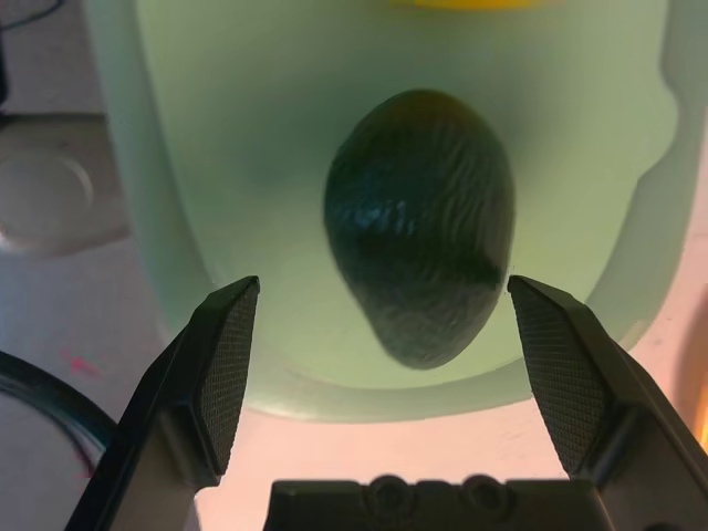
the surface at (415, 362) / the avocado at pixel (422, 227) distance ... 0.053m
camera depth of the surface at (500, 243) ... 0.129m
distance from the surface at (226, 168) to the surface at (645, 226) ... 0.159m
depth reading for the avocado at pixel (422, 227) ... 0.117m
